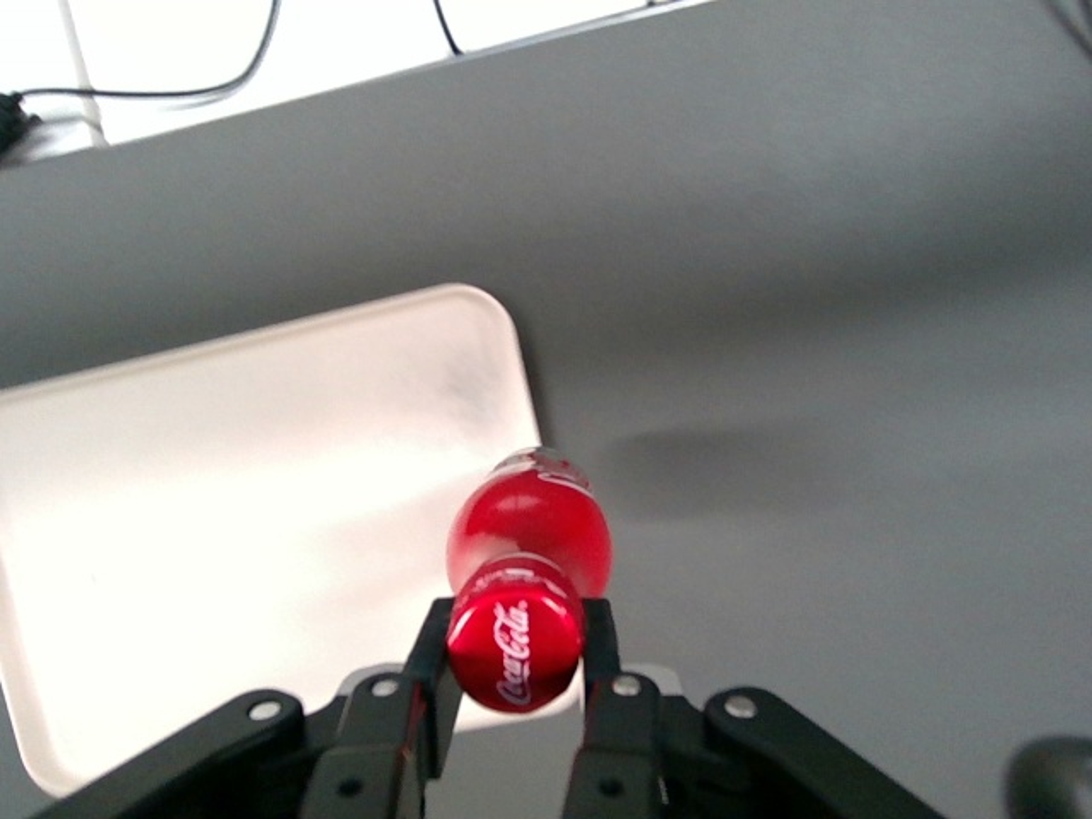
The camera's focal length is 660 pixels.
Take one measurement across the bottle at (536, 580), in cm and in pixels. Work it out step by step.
Actual size ≈ 4.1 cm
Opposite edges: (449, 580), (606, 580)
Apparent size = 606 - 449 = 157 px
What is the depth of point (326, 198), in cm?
39.5
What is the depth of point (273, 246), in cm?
39.8
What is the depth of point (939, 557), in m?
0.390
